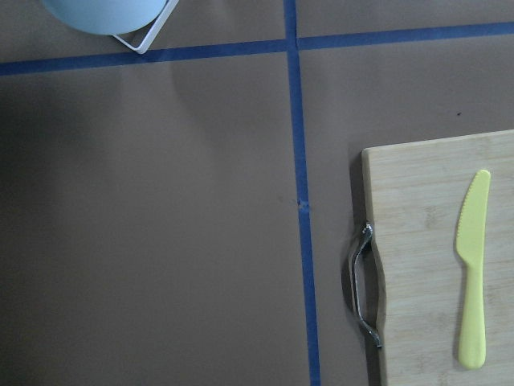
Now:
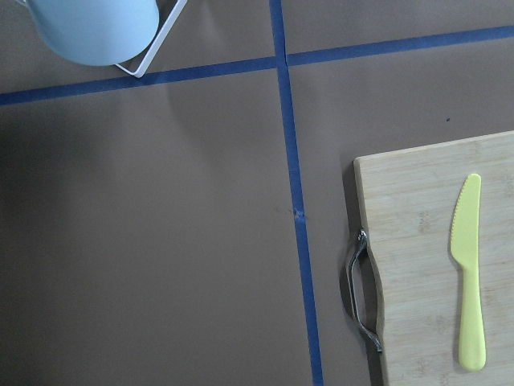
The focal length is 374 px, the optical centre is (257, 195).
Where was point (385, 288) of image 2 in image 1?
[388, 283]
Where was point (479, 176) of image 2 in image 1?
[488, 173]
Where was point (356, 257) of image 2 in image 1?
[360, 251]
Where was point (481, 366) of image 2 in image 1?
[480, 364]
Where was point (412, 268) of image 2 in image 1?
[416, 264]
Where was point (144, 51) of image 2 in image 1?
[149, 25]
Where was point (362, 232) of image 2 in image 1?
[367, 225]
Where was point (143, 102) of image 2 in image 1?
[145, 80]
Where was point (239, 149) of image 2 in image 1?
[244, 135]
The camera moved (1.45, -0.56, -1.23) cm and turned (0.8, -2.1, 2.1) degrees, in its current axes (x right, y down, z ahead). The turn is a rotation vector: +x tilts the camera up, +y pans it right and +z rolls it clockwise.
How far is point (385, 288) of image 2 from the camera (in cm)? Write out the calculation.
Same point in image 1: (388, 283)
Lens distortion: small
Without the rotation = (388, 283) rotated by (-0.8, 2.1, -2.1) degrees = (407, 285)
Shift in x = 407 - 385 = 22 px
Pixels from centre = 407 - 257 = 150 px
Depth = (focal length * move right - pixels from centre * move ahead) / shift = (374 * 1.45 - 150 * (-1.23)) / 22 = (542.3 - (-184.5)) / 22 = 726.8 / 22 = 33.0 cm
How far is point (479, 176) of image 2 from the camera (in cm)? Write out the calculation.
Same point in image 1: (488, 173)
Lens distortion: small
Without the rotation = (488, 173) rotated by (-0.8, 2.1, -2.1) degrees = (506, 169)
Shift in x = 506 - 479 = 27 px
Pixels from centre = 506 - 257 = 249 px
Depth = (focal length * move right - pixels from centre * move ahead) / shift = (374 * 1.45 - 249 * (-1.23)) / 27 = (542.3 - (-306.27)) / 27 = 848.57 / 27 = 31.4 cm
